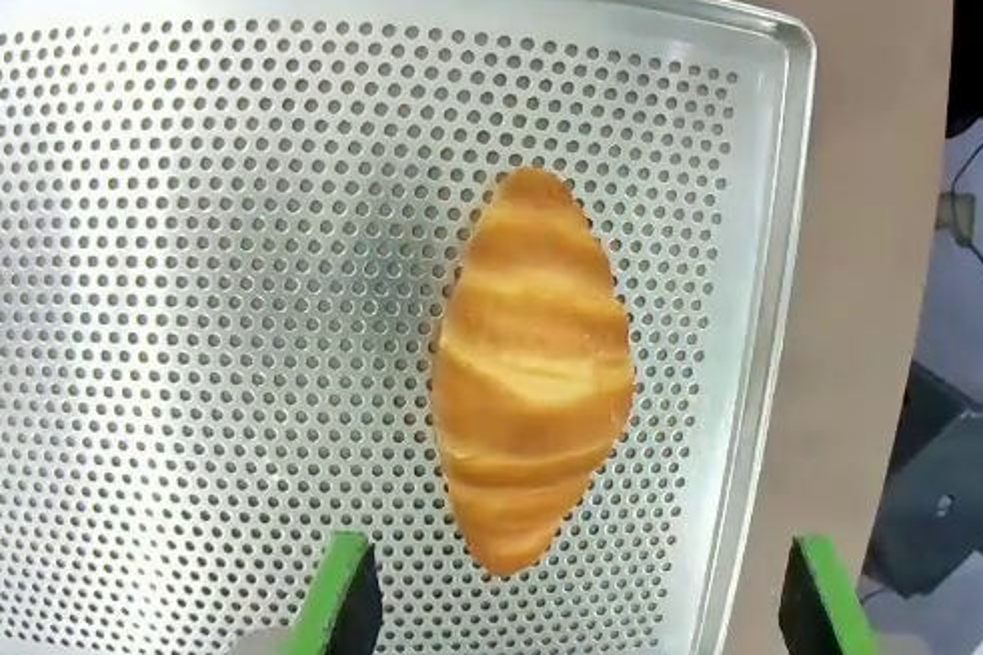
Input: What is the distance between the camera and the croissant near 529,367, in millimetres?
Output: roughly 222 mm
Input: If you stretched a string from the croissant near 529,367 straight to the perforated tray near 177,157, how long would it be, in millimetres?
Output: roughly 144 mm
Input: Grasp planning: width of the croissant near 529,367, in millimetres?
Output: roughly 67 mm
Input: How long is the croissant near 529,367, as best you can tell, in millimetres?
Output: roughly 141 mm
